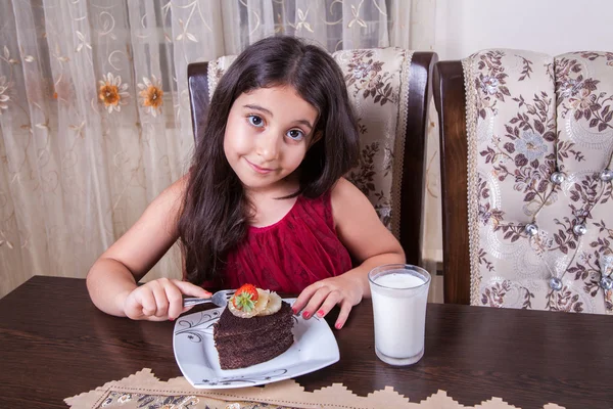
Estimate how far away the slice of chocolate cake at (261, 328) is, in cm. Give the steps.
Opposite edges: (247, 284), (247, 367)
Actual size ~ 11.7 cm
Size in the image = 367 - 284 = 83 px
Focal length ~ 530 px
Distance from the camera = focal length * actual size / size in the image = 530 * 11.7 / 83 = 74.7 cm
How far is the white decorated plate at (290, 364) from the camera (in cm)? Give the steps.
Opposite edges: (172, 349), (336, 340)
Actual size ~ 23.2 cm
Size in the image = sqrt((336 - 172)**2 + (349 - 340)**2) = 164 px
Distance from the camera = focal length * actual size / size in the image = 530 * 23.2 / 164 = 75.0 cm
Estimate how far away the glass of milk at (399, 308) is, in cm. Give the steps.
Opposite edges: (398, 264), (398, 366)
Actual size ~ 13.8 cm
Size in the image = 366 - 264 = 102 px
Distance from the camera = focal length * actual size / size in the image = 530 * 13.8 / 102 = 71.7 cm
